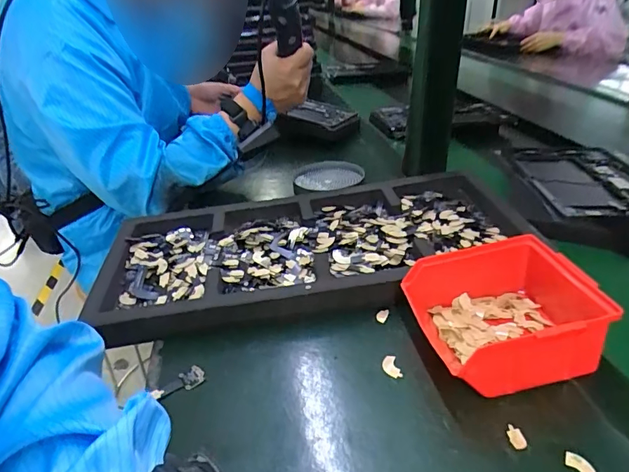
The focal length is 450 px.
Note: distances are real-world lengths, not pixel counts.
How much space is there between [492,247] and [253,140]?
1.329 ft

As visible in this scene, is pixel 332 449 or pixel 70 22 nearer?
pixel 332 449

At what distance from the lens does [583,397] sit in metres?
0.346

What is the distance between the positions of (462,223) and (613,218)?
0.606ft

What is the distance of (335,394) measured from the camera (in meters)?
0.371

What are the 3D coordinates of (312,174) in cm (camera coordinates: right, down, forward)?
(-0.3, -10.2, 74.5)

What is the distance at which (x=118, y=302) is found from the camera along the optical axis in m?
0.483

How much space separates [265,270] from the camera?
0.493 meters

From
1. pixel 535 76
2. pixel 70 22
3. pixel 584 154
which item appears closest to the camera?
pixel 70 22

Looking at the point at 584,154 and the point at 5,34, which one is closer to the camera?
the point at 5,34

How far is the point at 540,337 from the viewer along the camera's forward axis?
12.50 inches

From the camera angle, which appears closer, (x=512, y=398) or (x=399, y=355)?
(x=512, y=398)

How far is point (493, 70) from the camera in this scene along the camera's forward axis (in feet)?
4.707

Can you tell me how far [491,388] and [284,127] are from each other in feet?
2.232

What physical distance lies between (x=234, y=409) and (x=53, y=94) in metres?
0.483

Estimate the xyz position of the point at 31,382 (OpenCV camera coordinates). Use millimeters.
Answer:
(-172, 89, 273)

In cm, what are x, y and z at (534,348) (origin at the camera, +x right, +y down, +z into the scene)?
(15.9, 8.1, 32.3)

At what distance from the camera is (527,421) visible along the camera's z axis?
33.3 cm

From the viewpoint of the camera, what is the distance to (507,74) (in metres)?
1.396

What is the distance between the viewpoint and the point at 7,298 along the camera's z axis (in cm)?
30.3

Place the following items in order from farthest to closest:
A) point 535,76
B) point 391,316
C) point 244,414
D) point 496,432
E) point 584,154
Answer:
point 535,76
point 584,154
point 391,316
point 244,414
point 496,432

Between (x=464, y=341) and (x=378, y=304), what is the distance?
8.7cm

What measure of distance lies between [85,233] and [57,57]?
0.309 metres
